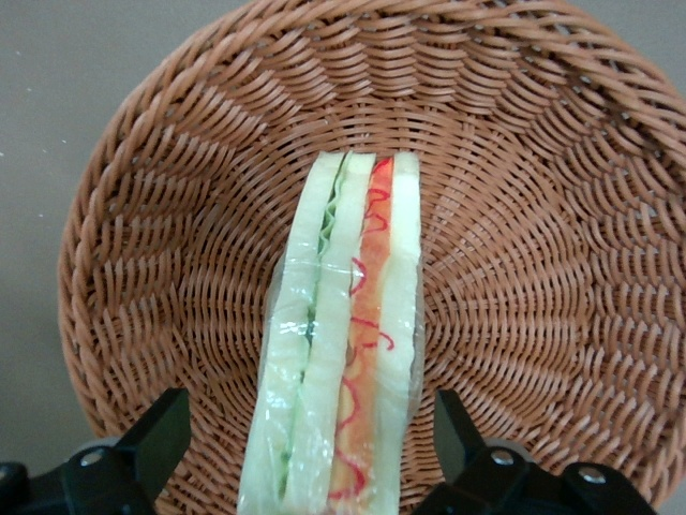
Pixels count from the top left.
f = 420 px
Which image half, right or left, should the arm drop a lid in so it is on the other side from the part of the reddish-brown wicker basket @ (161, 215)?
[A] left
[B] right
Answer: [B]
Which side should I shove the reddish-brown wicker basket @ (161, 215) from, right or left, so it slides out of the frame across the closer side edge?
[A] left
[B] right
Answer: [B]
